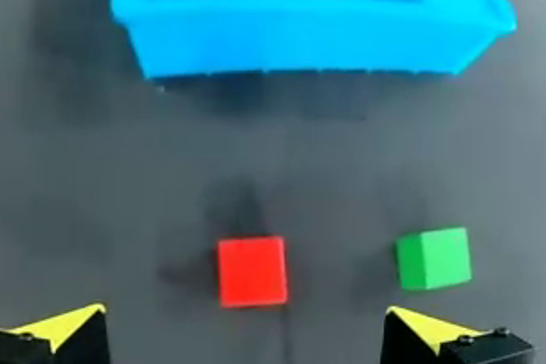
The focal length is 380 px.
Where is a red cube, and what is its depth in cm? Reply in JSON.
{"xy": [251, 263], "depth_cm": 17.0}
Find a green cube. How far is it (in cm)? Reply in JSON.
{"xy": [431, 258], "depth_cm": 17.6}
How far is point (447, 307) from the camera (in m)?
0.197
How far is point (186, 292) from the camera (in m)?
0.190
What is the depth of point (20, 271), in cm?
18.4
